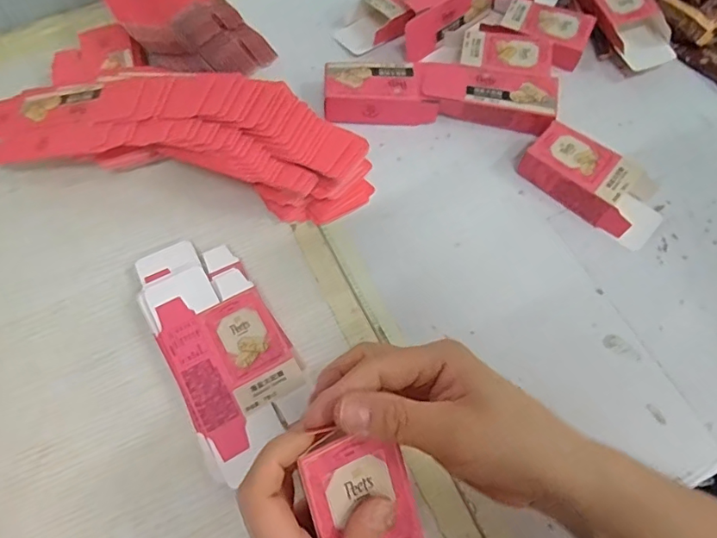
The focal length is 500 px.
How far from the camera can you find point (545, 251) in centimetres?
44.1

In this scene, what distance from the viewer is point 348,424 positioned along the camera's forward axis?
222 millimetres

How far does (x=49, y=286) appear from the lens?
1.372ft

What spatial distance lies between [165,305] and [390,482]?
0.23 metres

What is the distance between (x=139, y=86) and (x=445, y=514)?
42.8 centimetres

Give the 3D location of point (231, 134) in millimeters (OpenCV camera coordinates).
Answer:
(-104, -110, 410)

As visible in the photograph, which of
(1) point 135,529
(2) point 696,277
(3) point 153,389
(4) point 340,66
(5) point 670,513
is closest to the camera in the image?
(5) point 670,513

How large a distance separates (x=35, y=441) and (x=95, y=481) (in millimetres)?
57

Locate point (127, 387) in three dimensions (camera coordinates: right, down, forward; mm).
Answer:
(-180, 92, 392)

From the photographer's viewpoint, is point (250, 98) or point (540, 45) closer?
point (250, 98)

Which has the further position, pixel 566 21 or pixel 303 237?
pixel 566 21

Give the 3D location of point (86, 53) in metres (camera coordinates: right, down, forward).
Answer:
(-0.266, -0.211, 0.492)

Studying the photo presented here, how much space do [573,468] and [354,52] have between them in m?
0.46

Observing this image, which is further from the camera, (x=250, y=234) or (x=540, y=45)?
(x=540, y=45)

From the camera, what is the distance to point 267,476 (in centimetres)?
22.3

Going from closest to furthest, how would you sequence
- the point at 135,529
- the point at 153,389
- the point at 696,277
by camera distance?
the point at 135,529 < the point at 153,389 < the point at 696,277

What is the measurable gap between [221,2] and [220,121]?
0.490ft

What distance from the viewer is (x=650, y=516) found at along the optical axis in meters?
0.24

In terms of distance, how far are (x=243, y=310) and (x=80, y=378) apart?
0.14 meters

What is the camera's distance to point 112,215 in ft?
1.48

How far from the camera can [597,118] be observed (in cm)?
52.0

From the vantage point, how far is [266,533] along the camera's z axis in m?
0.21

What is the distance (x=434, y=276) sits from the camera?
0.44 m
